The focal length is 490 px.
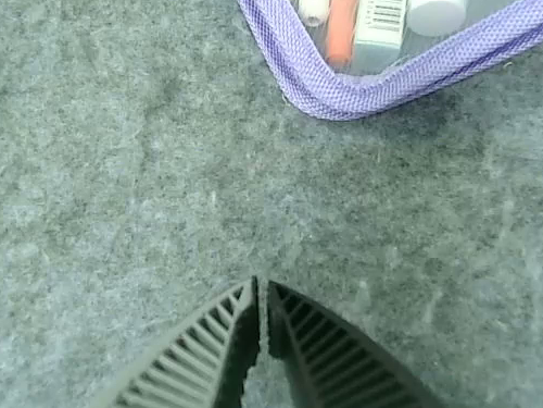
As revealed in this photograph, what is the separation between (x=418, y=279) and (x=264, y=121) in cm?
7.4

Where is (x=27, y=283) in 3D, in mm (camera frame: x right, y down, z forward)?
(-77, 25, 160)

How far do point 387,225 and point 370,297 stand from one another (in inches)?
0.95

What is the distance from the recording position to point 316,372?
3.86 inches

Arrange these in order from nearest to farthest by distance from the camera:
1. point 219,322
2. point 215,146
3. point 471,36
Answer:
point 219,322, point 471,36, point 215,146

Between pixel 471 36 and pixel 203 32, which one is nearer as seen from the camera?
pixel 471 36

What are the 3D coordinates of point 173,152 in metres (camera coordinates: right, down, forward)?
(-0.034, -0.017, 0.170)

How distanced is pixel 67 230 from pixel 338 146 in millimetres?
94

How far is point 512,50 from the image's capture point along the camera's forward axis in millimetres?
151

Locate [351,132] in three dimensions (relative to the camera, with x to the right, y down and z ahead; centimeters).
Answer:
(2.8, -2.5, 17.0)

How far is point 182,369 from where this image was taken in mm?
97

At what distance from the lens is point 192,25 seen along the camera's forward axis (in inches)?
7.26

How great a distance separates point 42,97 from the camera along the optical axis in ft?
0.586

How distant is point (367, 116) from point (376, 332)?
73mm

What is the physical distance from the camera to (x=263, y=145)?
17.0cm

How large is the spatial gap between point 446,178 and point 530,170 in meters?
0.028

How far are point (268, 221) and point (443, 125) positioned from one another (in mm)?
69

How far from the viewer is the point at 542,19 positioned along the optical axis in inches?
5.56

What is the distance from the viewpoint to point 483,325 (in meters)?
0.149

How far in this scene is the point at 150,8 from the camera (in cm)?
18.7

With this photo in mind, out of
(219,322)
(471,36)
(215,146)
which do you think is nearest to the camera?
(219,322)

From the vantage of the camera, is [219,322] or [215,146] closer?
[219,322]
